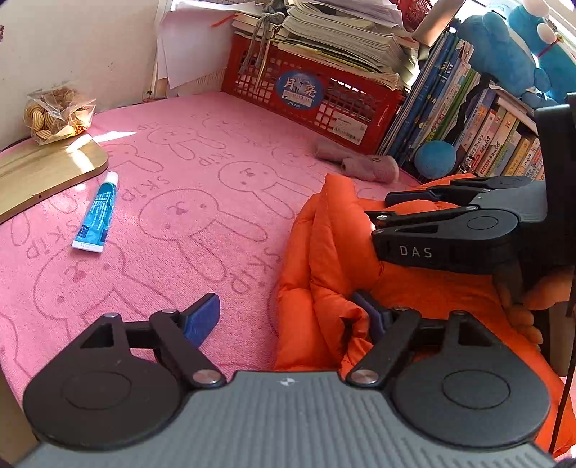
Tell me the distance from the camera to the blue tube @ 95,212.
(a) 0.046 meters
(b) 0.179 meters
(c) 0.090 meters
b
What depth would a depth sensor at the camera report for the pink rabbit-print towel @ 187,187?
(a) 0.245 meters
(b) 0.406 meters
a
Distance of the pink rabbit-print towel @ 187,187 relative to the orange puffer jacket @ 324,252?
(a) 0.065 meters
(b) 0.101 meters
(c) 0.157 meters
c
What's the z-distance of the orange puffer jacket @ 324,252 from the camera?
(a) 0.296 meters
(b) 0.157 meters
b
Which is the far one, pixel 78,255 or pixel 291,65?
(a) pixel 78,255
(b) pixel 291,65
b
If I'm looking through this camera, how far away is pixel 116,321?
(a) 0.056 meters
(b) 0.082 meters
b
